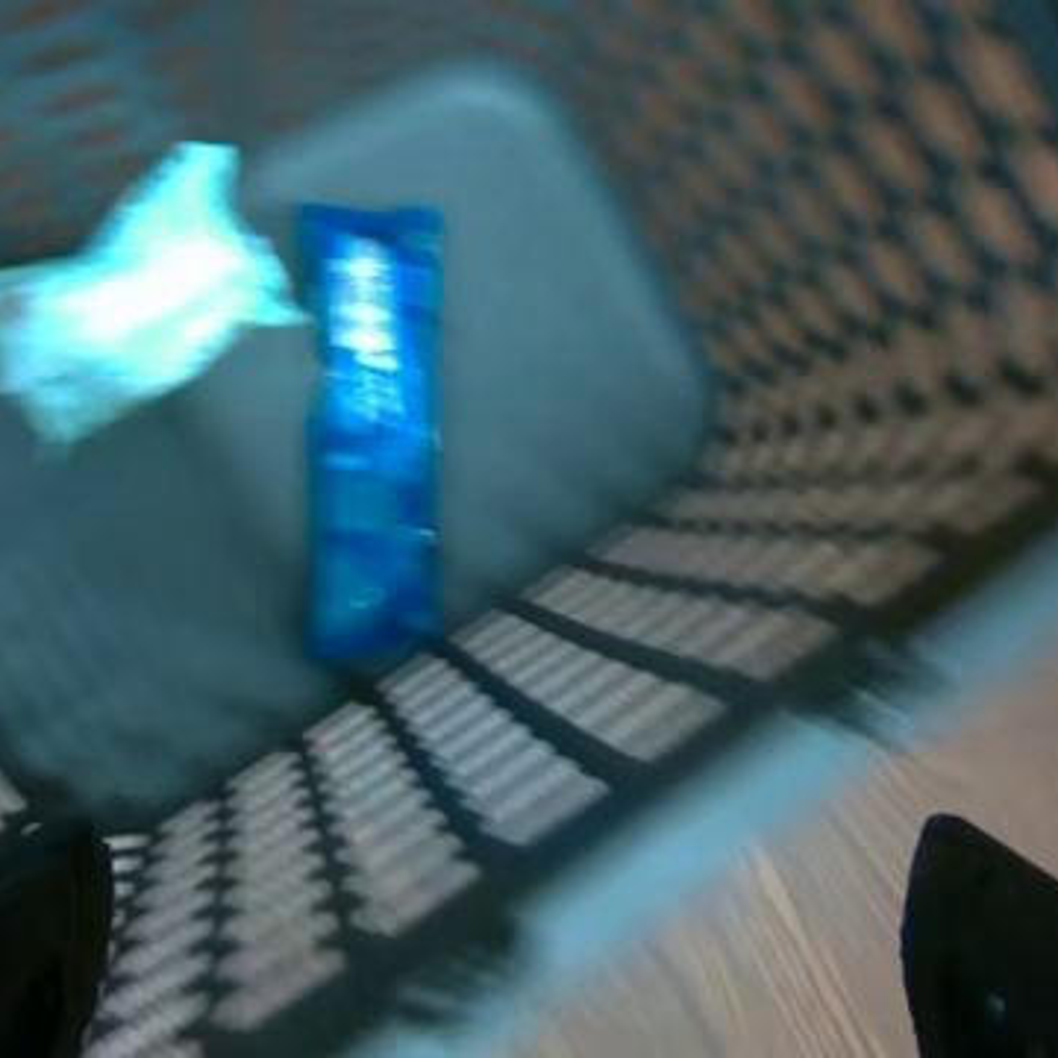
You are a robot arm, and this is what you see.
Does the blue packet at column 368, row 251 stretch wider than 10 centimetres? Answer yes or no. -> no
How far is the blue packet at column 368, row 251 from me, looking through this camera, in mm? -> 410 millimetres
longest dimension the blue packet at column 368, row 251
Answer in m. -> 0.193 metres
